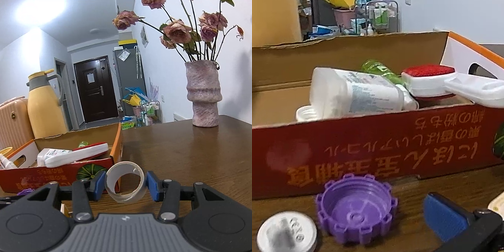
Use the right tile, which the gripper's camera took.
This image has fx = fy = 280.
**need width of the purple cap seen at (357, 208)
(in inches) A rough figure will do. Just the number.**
2

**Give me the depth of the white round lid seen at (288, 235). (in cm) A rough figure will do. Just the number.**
17

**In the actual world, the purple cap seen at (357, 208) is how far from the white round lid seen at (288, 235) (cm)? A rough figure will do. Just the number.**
5

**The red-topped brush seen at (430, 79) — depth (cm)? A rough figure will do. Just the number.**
26

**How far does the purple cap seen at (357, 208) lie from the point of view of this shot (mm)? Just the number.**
185

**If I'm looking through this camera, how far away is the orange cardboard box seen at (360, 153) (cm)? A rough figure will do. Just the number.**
19

